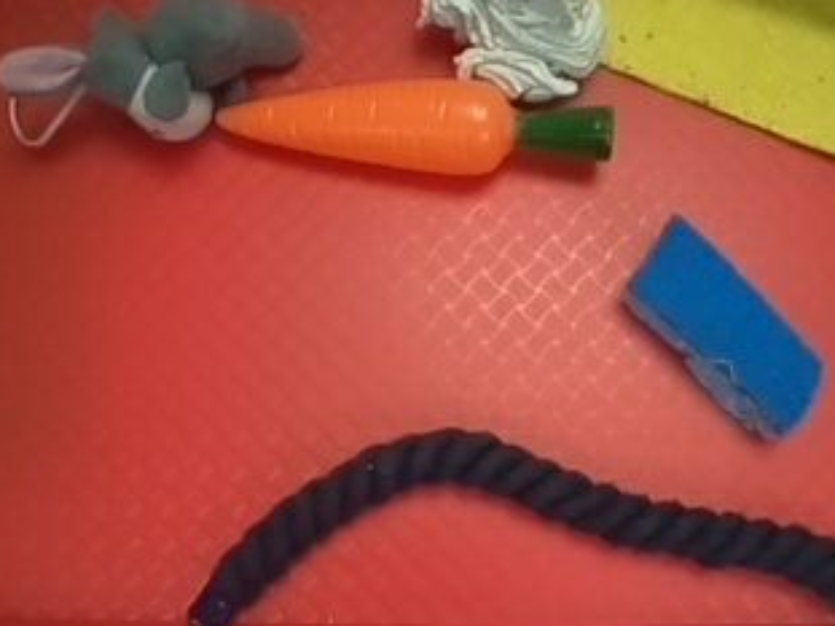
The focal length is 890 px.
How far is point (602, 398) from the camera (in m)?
0.295
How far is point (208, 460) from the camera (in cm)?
29.2
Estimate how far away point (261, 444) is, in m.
0.292
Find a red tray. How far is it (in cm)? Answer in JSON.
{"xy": [73, 433], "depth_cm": 29.2}
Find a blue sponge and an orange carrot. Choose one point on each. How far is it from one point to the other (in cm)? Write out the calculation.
Blue sponge: pixel (726, 326), depth ≈ 27.7 cm
Orange carrot: pixel (377, 124), depth ≈ 28.1 cm
Difference across the image ≈ 12.8 cm
Depth difference = 28.1 - 27.7 = 0.4 cm
Total distance = √(difference across the image² + depth difference²) = √(12.8² + 0.4²) = 12.8 cm
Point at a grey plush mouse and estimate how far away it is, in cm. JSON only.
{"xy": [154, 57], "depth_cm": 27.8}
